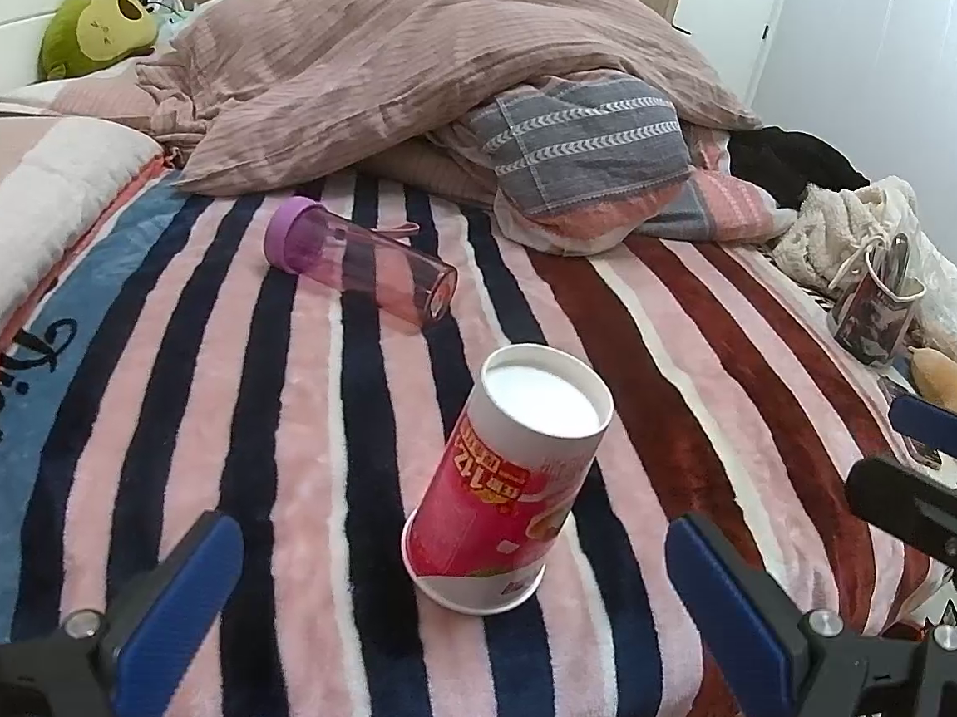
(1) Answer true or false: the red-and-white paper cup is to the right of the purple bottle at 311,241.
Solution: true
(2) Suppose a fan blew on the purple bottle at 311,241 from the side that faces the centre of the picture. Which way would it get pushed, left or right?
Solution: left
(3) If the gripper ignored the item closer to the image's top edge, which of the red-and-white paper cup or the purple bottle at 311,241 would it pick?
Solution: the red-and-white paper cup
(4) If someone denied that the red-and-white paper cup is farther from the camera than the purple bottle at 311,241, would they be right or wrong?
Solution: right
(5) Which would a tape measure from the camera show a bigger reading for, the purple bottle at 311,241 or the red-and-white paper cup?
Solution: the purple bottle
